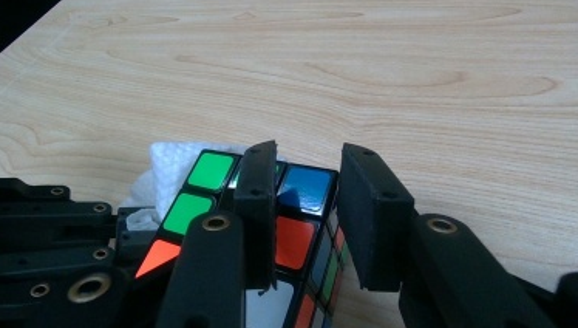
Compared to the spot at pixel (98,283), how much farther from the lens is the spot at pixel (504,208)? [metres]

Close to 0.091 metres.

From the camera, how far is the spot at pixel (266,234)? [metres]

Depth: 0.074 metres.

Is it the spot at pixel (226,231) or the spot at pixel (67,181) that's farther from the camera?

the spot at pixel (67,181)

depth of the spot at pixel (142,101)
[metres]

I'd estimate 0.254 metres.

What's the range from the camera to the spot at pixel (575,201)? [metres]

Around 0.142 metres.

